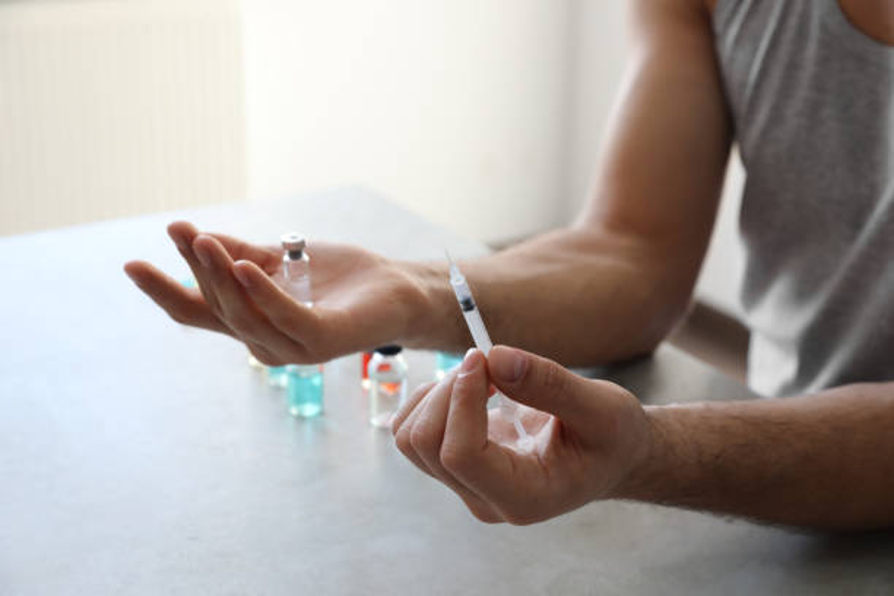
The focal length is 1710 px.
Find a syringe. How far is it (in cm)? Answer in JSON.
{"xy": [482, 342], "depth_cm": 88.3}
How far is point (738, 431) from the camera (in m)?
0.95
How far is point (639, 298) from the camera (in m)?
1.16
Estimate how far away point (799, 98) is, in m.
1.16
